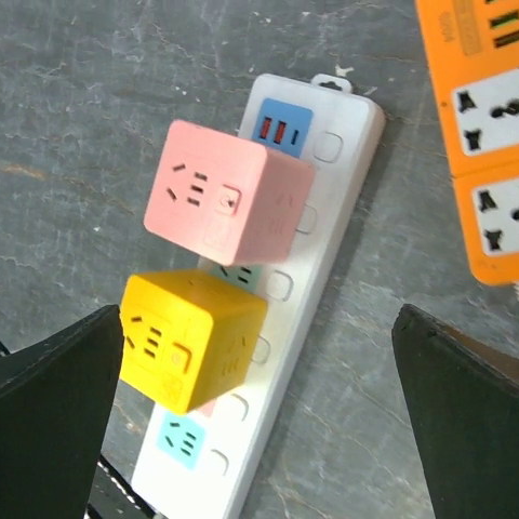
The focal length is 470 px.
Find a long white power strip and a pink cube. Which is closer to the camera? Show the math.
Long white power strip: at (196, 489), depth ≈ 31.0 cm
Pink cube: at (231, 186), depth ≈ 21.9 cm
Compare the depths: 21.9 < 31.0
Closer to the camera: pink cube
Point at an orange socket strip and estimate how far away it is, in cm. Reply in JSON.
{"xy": [482, 32], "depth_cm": 22.0}
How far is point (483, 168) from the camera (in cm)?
22.3
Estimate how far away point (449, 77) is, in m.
0.228
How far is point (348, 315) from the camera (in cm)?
28.9
